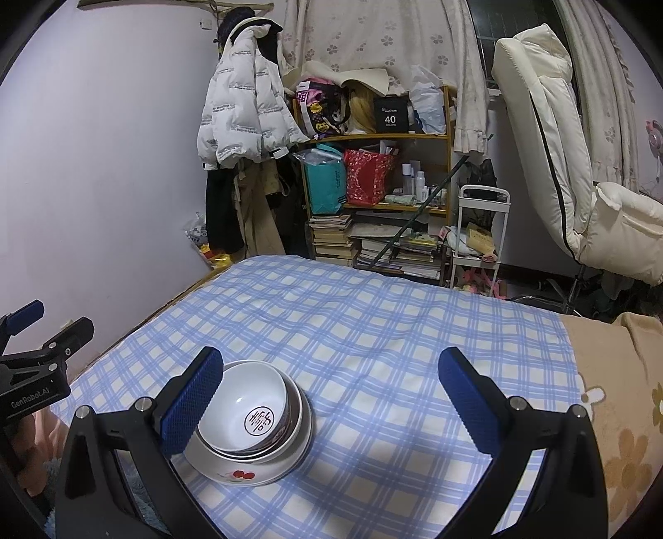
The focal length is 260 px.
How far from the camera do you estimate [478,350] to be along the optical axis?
1.184 feet

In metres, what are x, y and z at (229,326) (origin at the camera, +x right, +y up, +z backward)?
(-0.201, -0.102, -0.472)

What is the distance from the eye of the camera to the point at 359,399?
32.3 cm

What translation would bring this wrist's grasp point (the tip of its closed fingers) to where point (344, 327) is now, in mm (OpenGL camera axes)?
(24, -57, -324)

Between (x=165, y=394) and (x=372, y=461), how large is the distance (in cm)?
27.4

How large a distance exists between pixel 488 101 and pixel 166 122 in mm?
1548

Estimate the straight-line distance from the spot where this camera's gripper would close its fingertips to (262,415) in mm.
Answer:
202

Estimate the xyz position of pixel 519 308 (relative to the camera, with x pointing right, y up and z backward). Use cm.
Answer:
(40.3, -7.1, -43.4)

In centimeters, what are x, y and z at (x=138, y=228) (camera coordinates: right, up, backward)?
(-97.0, 23.5, -100.9)

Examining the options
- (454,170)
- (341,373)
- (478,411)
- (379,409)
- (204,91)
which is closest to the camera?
(478,411)

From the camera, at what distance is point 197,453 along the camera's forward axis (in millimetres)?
233

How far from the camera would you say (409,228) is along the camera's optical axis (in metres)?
1.173

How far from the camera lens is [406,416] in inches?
11.48

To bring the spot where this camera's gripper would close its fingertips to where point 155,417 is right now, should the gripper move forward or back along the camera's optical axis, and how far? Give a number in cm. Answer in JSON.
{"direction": "back", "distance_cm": 7.3}

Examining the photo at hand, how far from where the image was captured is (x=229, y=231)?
1.213 m

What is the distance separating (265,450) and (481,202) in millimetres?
905

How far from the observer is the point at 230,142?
806 millimetres

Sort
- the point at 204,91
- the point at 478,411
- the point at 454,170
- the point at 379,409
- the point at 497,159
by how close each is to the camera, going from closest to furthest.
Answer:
the point at 478,411
the point at 379,409
the point at 454,170
the point at 497,159
the point at 204,91

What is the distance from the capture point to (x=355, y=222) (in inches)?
50.33

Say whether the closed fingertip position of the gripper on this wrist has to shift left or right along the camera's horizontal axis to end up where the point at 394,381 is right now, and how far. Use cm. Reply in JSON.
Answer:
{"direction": "right", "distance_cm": 9.1}

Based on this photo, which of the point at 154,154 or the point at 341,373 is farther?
the point at 154,154

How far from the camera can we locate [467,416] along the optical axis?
0.230 feet

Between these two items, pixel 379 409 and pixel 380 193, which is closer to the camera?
pixel 379 409

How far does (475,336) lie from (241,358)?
41.4cm

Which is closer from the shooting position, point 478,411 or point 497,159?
point 478,411

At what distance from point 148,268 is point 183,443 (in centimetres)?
137.6

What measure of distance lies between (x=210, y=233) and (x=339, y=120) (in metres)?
0.839
